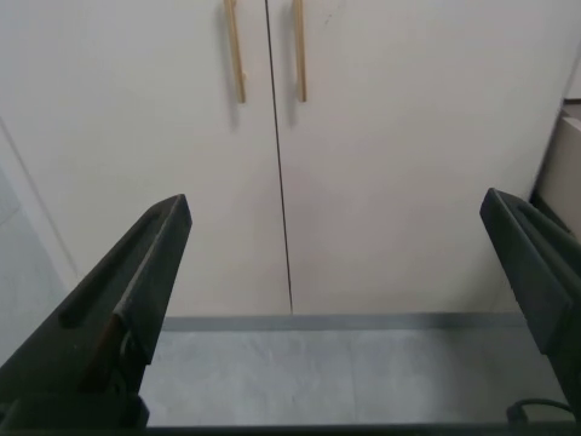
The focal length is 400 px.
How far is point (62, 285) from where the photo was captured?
76.6cm

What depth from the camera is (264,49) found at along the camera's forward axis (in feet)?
1.700

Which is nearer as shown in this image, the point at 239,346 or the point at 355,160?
the point at 355,160

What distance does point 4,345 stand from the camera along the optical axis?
623mm

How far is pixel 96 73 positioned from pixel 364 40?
0.359 m

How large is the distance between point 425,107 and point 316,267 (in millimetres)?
351

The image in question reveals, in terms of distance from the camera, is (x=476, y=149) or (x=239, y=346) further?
(x=239, y=346)

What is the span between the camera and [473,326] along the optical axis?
2.983 ft

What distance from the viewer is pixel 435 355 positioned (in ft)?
2.822

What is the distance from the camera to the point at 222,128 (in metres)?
0.586

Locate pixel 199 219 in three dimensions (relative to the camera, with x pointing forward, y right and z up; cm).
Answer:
(68.3, -15.6, -0.3)

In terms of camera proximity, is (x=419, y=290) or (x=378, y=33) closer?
(x=378, y=33)

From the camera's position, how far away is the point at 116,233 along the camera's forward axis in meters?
0.697

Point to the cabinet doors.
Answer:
[406,147]

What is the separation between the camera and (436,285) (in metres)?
0.782

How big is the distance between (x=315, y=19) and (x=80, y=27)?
29.4cm

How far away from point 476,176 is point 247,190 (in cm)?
37.4

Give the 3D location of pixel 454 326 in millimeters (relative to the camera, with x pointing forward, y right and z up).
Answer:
(913, 389, -257)
